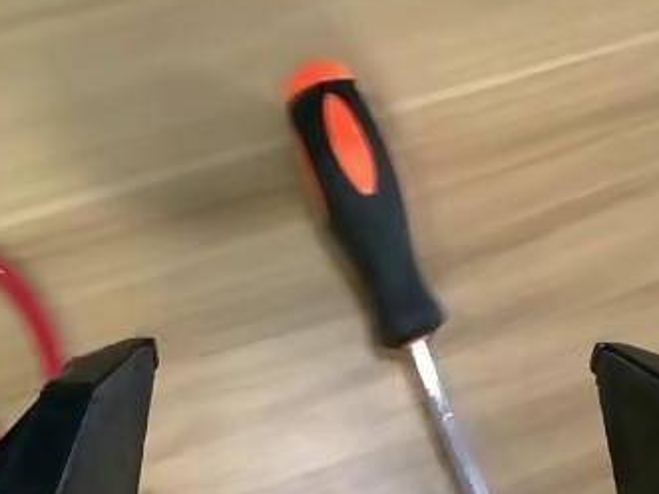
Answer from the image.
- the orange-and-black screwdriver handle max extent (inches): 3
